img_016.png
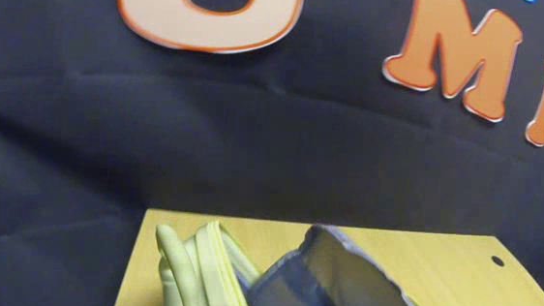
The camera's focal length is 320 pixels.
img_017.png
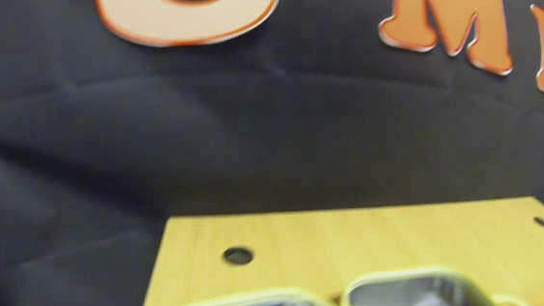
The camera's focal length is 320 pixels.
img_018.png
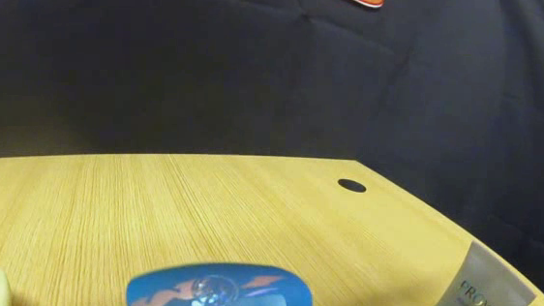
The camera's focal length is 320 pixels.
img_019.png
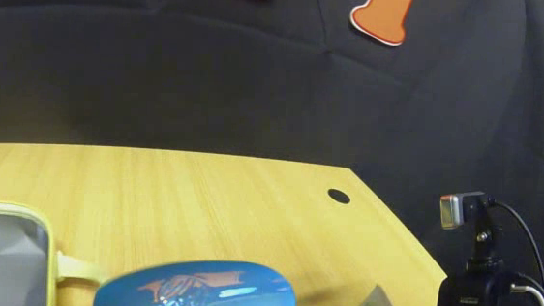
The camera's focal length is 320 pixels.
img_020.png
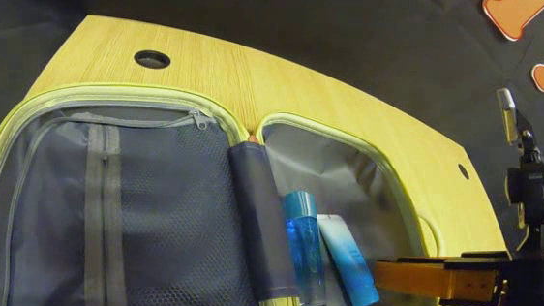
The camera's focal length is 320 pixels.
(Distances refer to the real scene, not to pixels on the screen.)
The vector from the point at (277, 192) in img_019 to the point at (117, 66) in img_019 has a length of 0.396 m.
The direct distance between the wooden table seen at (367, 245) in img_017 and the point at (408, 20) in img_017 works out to 0.480 m.
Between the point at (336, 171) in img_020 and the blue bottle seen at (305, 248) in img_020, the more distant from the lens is the point at (336, 171) in img_020.
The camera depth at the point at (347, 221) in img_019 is 0.599 m.
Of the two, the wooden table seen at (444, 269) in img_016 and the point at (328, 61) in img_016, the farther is the wooden table seen at (444, 269) in img_016.
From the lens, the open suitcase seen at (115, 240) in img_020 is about 0.206 m away.
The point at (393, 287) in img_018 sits 0.286 m from the camera.
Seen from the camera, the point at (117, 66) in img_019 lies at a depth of 0.453 m.
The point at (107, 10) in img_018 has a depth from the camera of 0.348 m.
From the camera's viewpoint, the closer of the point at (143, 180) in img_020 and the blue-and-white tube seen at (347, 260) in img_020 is the point at (143, 180) in img_020.
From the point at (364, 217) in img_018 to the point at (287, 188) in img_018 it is 0.130 m.
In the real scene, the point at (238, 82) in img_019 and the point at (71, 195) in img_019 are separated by 0.367 m, point to point.
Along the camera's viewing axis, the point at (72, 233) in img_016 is 0.544 m out.
